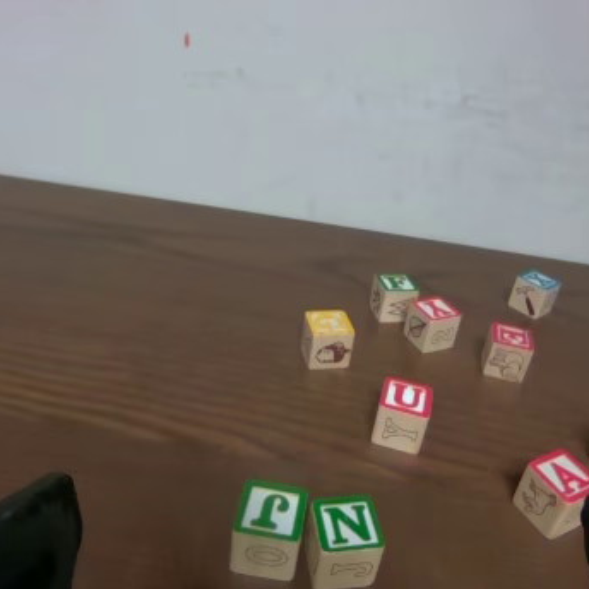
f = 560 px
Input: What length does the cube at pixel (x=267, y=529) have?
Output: ~4.1 cm
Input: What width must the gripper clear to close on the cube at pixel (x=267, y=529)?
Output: ~2.9 cm
